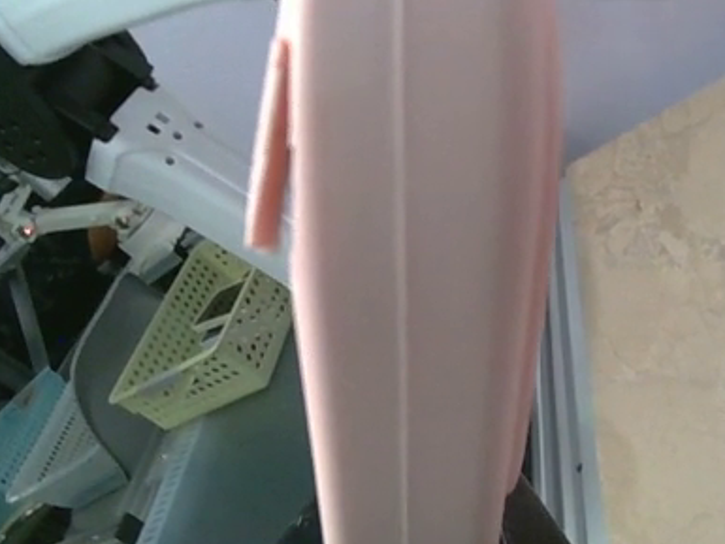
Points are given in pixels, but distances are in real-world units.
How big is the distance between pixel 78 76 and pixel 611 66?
0.486m

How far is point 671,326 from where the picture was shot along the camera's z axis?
489 mm

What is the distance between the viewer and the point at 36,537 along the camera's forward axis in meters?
1.280

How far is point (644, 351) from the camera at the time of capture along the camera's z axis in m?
0.492

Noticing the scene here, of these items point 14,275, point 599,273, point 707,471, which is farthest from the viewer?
point 14,275

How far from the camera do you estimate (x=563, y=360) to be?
0.544m

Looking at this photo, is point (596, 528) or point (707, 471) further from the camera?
point (596, 528)

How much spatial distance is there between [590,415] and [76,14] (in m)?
0.390

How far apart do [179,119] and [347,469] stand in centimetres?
43.8

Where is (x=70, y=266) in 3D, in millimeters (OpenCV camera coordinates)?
(-1429, -31, 3738)

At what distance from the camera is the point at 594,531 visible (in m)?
0.431

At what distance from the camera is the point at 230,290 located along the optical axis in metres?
1.077

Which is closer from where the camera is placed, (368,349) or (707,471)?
(368,349)

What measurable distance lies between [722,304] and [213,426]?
0.602 m

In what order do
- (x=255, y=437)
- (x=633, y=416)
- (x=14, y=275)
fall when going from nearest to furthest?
(x=633, y=416) → (x=255, y=437) → (x=14, y=275)

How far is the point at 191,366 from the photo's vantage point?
2.732 feet

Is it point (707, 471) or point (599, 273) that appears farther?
point (599, 273)

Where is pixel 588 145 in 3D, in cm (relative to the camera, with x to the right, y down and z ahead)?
(23.6, -13.1, 75.0)

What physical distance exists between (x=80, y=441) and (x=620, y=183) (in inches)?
35.91

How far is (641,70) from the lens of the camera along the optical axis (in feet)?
2.257

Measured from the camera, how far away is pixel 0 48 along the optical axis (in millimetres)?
407

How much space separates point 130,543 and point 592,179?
610 mm

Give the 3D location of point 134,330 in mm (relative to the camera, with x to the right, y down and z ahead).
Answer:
(-323, 83, 1083)
